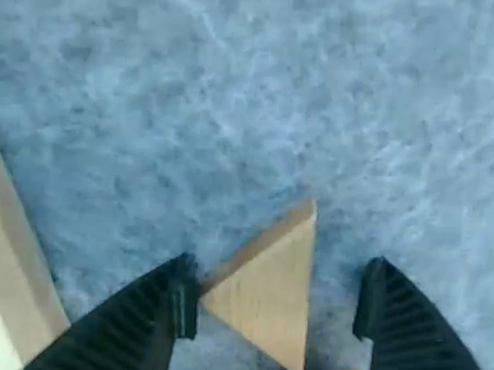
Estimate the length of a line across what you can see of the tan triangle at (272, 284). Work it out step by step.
True size: about 2.0 cm
Opposite edges: (211, 280), (309, 288)
Size in the image = sqrt((309 - 211)^2 + (288 - 280)^2) = 98 px
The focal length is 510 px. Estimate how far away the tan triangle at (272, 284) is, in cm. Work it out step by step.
Depth = focal length * true size / size in the image = 510 * 2.0 / 98 = 10.4 cm
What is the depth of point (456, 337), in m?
0.093
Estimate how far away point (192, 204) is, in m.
0.108
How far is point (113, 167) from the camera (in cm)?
10.5
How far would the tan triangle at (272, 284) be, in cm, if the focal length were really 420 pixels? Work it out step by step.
Depth = focal length * true size / size in the image = 420 * 2.0 / 98 = 8.6 cm
